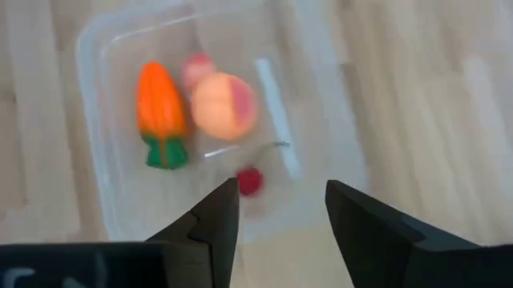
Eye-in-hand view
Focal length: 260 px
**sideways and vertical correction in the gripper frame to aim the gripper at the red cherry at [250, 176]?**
Left by 14 millimeters, down by 48 millimeters

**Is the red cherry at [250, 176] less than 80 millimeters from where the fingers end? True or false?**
False

